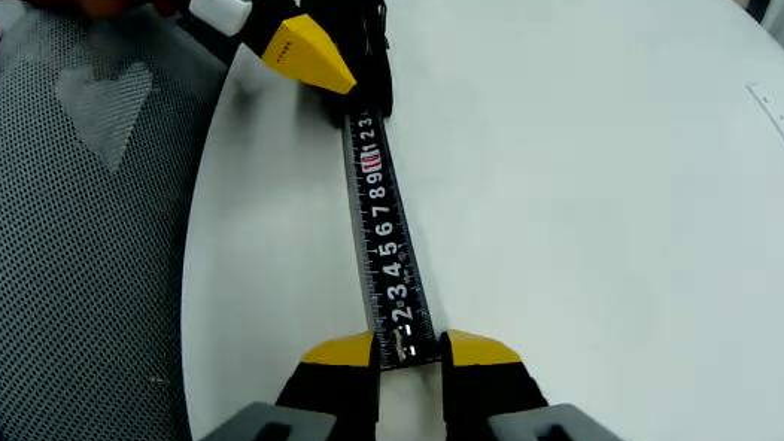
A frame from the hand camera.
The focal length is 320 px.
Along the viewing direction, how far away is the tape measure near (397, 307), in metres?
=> 0.12 m
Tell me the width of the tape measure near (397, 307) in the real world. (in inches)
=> 1 in
